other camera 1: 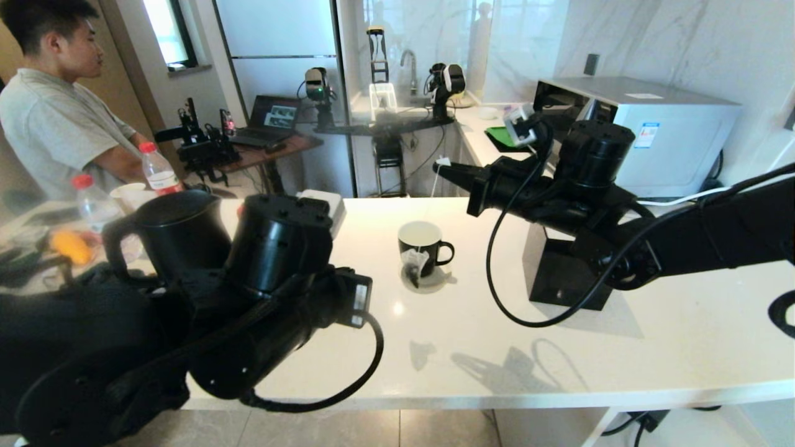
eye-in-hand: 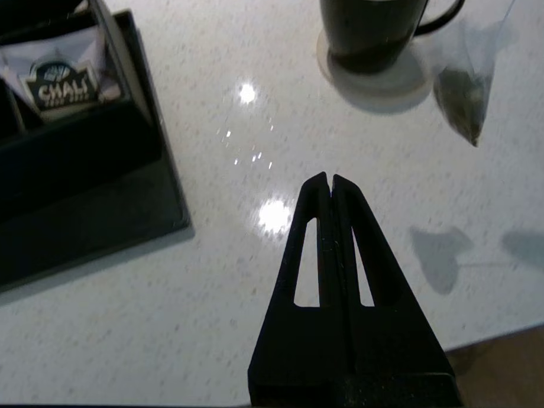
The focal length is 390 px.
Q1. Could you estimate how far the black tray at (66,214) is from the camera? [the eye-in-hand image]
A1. 33 centimeters

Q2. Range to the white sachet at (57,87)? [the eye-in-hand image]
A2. 30 centimeters

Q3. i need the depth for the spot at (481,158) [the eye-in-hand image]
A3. 31 centimeters

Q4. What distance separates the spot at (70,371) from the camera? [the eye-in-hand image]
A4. 29 centimeters

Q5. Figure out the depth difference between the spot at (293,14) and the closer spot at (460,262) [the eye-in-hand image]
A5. 11 centimeters

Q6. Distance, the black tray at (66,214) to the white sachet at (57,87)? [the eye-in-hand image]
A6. 10 centimeters

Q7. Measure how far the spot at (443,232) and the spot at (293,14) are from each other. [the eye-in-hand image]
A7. 26 centimeters

